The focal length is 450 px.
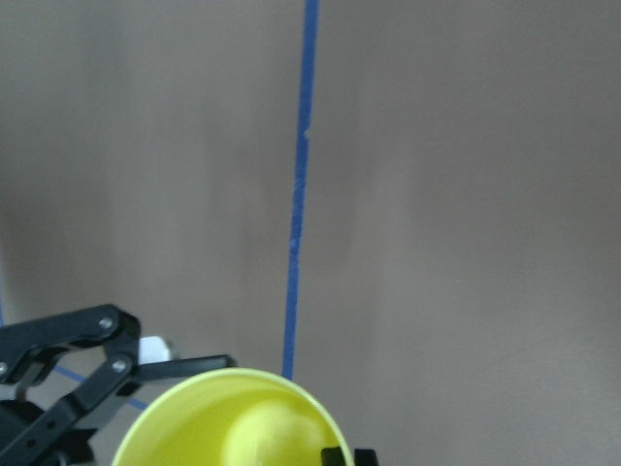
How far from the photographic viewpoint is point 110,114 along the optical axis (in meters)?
0.392

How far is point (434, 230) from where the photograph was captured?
0.295 meters

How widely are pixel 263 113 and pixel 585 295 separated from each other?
0.242 m

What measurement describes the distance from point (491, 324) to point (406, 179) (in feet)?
0.364

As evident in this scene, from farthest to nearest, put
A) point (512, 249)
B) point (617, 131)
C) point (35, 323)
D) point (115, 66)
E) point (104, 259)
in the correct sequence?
point (104, 259)
point (115, 66)
point (512, 249)
point (617, 131)
point (35, 323)

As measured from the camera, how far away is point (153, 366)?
7.01 inches

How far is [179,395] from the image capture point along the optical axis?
6.45 inches

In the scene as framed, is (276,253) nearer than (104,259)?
Yes

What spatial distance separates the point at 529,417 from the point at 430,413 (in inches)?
2.61

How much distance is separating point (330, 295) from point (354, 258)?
3.7cm

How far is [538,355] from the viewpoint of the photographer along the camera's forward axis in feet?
0.938

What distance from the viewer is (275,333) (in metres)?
0.373

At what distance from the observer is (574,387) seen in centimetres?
28.1

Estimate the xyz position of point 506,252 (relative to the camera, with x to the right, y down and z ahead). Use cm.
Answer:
(12.2, 1.3, 27.9)

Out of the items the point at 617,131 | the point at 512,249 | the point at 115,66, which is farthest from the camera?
the point at 115,66

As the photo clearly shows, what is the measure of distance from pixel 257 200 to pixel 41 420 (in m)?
0.215

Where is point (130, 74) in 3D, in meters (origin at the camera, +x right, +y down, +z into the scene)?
(-0.150, -0.131, 0.372)

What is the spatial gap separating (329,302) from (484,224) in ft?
0.419

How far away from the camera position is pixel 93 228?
1.438ft

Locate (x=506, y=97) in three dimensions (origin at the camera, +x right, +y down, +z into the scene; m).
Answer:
(0.113, -0.077, 0.258)

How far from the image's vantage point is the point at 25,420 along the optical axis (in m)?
0.166

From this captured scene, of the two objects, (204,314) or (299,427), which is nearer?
(299,427)
